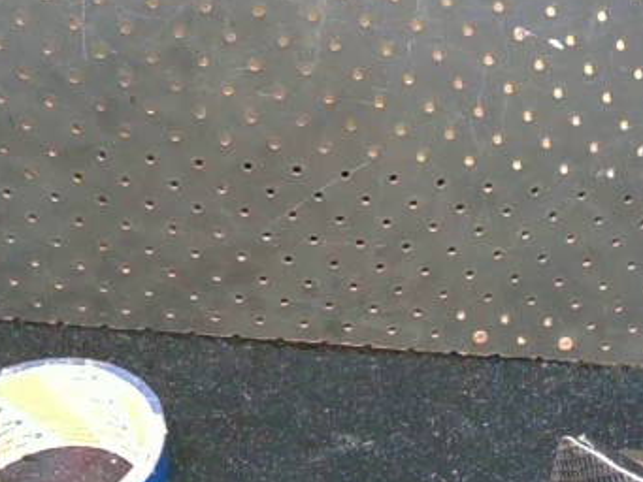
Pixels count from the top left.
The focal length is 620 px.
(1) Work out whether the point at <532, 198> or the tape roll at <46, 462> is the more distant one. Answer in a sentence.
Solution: Comparing how far the point at <532, 198> and the tape roll at <46, 462> are from the camera, the farther is the point at <532, 198>.
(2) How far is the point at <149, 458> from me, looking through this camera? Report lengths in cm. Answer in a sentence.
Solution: The point at <149, 458> lies at roughly 22.6cm from the camera.
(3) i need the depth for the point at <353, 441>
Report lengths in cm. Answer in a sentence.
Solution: From the viewpoint of this photo, the point at <353, 441> is 30.5cm away.
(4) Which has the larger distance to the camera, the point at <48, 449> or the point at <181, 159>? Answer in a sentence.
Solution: Between the point at <48, 449> and the point at <181, 159>, the one lying at greater depth is the point at <181, 159>.
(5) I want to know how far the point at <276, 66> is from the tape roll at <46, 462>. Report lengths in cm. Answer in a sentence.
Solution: The segment joining the point at <276, 66> and the tape roll at <46, 462> has a length of 21.8cm.
